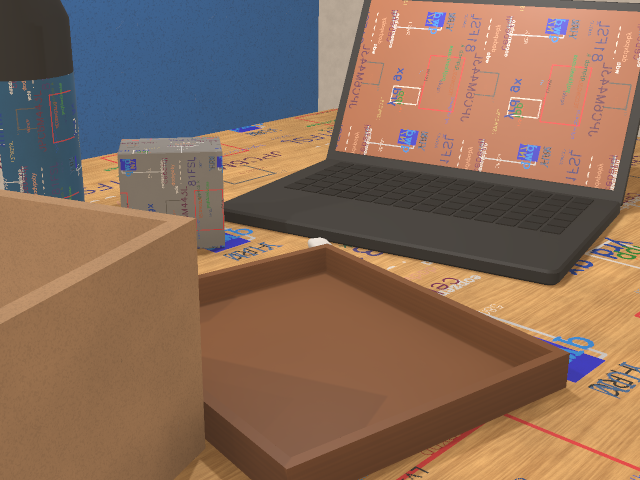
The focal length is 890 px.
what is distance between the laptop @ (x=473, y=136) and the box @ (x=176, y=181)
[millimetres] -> The distance is about 327 millimetres.
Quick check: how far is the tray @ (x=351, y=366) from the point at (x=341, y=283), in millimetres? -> 128 millimetres
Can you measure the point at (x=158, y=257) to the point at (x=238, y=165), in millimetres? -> My estimate is 596 millimetres.
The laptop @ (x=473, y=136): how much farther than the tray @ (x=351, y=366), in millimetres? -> Close to 360 millimetres.
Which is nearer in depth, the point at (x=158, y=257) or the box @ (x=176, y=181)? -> I'd say the point at (x=158, y=257).
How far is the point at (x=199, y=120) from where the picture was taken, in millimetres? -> I'd estimate 1306 millimetres.
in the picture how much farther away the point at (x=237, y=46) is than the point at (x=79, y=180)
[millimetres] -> It's 702 millimetres deeper.
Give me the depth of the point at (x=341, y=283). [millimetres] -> 638 millimetres, roughly.
